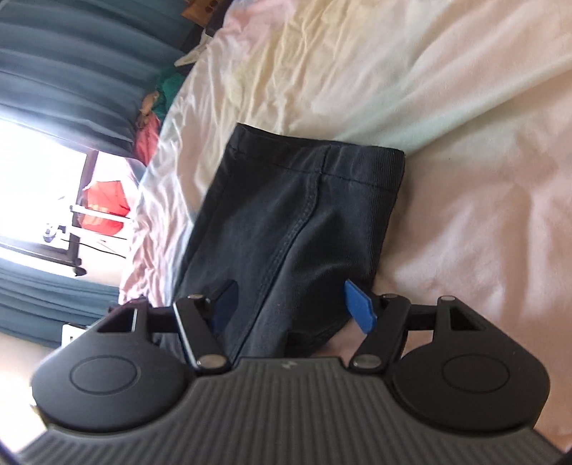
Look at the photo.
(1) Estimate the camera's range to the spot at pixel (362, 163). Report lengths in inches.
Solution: 6.4
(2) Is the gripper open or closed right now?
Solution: It is open
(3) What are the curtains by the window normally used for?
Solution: Blocking light and giving privacy
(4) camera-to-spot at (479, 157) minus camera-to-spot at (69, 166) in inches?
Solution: -50.3
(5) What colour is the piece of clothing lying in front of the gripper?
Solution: It is a dark grey, almost black.
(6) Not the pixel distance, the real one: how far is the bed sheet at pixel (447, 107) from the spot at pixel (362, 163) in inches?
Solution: 3.0
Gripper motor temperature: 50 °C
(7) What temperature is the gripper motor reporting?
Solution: The gripper motor is reporting 50 °C.
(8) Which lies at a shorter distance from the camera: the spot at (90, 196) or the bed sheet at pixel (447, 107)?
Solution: bed sheet at pixel (447, 107)
